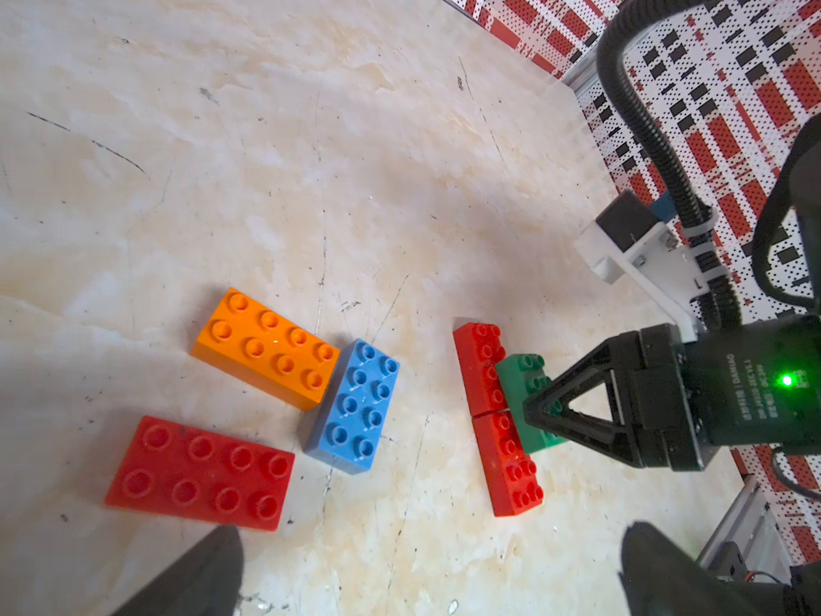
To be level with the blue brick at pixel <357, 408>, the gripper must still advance 10 cm.
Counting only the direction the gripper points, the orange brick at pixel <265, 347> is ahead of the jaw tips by 11 cm.
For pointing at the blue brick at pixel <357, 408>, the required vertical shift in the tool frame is down.
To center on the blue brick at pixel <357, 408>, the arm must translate left.
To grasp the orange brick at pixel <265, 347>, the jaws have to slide left.
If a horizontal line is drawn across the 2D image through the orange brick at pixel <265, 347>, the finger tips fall below it.
